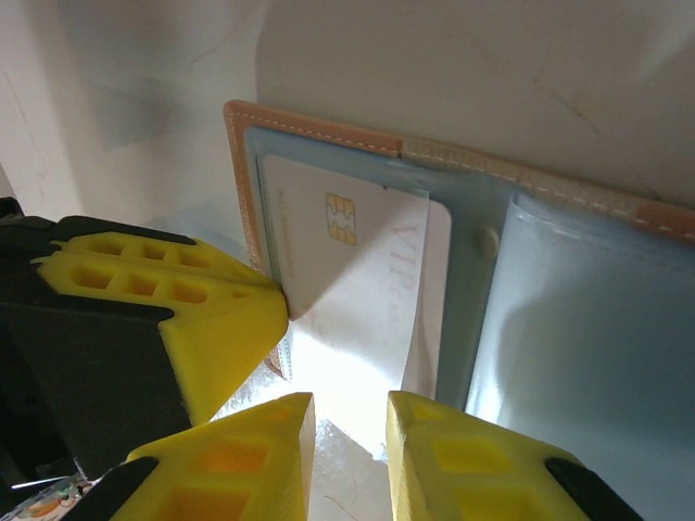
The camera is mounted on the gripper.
I can touch the white chip card located at 353,261 with my fingertips by moving 0 mm to the right, 25 mm up and 25 mm forward.
